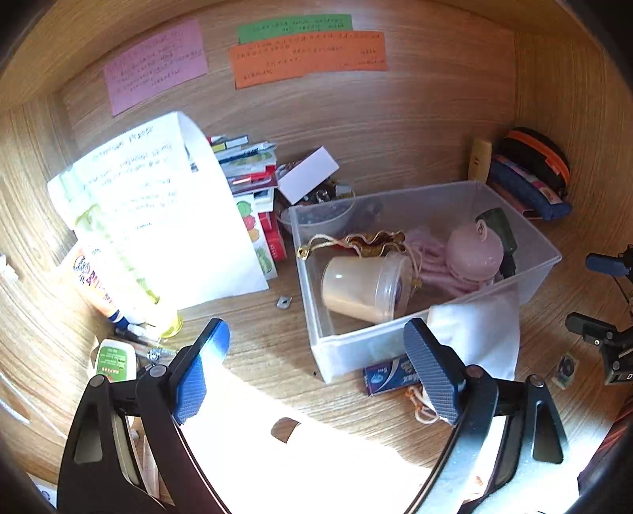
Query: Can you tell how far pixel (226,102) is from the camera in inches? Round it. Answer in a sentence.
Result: The estimated depth of pixel (226,102) from the camera is 10 inches.
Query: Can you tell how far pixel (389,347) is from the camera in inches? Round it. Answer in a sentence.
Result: The estimated depth of pixel (389,347) from the camera is 6 inches.
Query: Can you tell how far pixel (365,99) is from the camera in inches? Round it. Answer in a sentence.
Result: The estimated depth of pixel (365,99) from the camera is 11 inches.
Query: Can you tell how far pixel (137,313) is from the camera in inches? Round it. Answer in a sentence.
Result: The estimated depth of pixel (137,313) from the camera is 9 inches.
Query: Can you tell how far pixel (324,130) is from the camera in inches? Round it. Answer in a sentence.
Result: The estimated depth of pixel (324,130) from the camera is 12 inches.
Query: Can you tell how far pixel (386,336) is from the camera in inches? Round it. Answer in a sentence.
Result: The estimated depth of pixel (386,336) from the camera is 6 inches.
